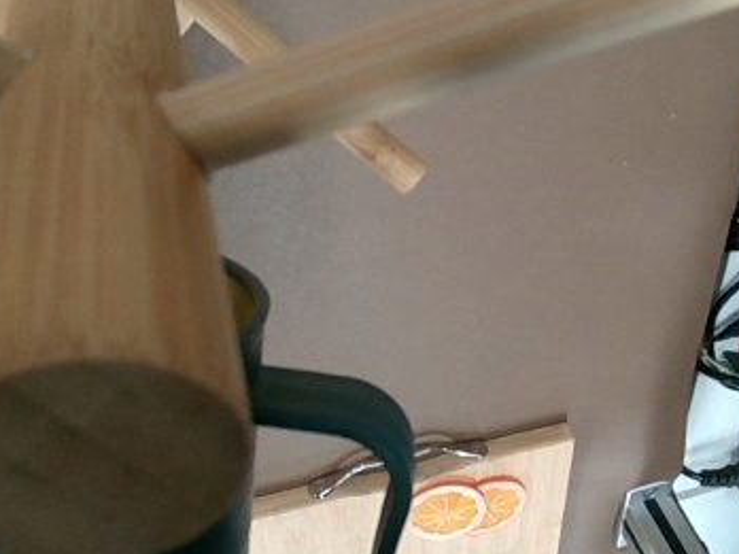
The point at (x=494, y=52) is 262 mm above the table.
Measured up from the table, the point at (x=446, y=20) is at 258 mm.
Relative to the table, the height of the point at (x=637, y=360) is 0 mm.
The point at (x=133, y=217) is 270 mm above the table.
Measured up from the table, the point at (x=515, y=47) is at 263 mm.
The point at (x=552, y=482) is 18 mm above the table.
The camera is 334 mm above the table.
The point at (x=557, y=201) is 0 mm above the table.
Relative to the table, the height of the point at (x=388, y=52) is 257 mm.
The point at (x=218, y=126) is 252 mm above the table.
